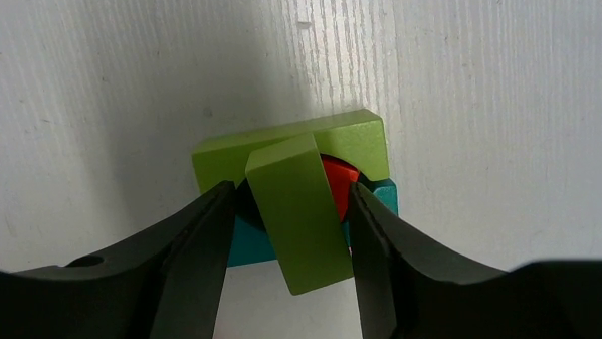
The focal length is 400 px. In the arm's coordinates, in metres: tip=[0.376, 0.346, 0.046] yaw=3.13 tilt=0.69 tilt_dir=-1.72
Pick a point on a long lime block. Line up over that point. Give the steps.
Long lime block: pixel (285, 174)
Going straight down, the gripper lands at: (291, 191)
Offset right in the image: about -0.003 m
Offset up in the image: about 0.012 m
Image right, in the arm's axes = (cos(yaw), sin(yaw)) = (cos(3.13), sin(3.13)) = (-1.000, 0.012)
Image up, in the arm's axes = (-sin(yaw), cos(yaw)) = (-0.012, -1.000)
Move = offset right * image right + offset up * image up = -0.003 * (-1.000, 0.012) + 0.012 * (-0.012, -1.000) = (0.003, -0.012) m
Goal = tip + move = (0.376, 0.346) + (0.003, -0.012) = (0.379, 0.334) m
Distance to move = sqrt(0.003^2 + (-0.012)^2) = 0.012 m
Lined up before the move (within 0.02 m)? 0.012 < 0.02, so yes
